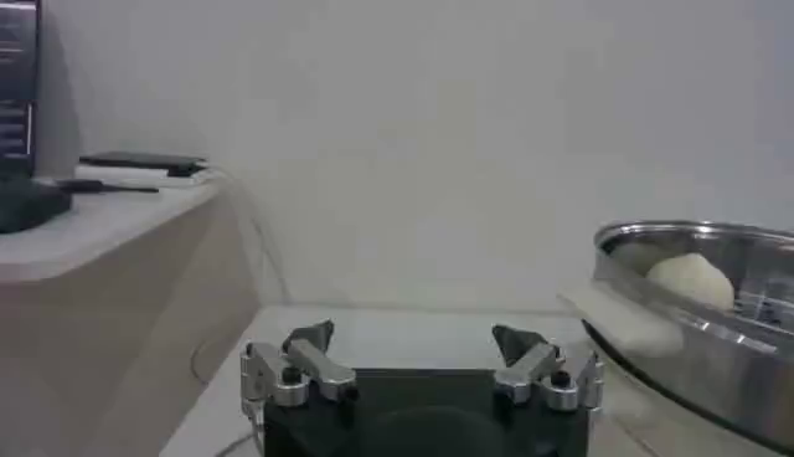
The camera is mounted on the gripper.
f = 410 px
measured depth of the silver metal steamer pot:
0.242 m.
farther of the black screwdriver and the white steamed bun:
The black screwdriver.
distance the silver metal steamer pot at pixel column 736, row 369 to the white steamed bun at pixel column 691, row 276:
0.193 m.
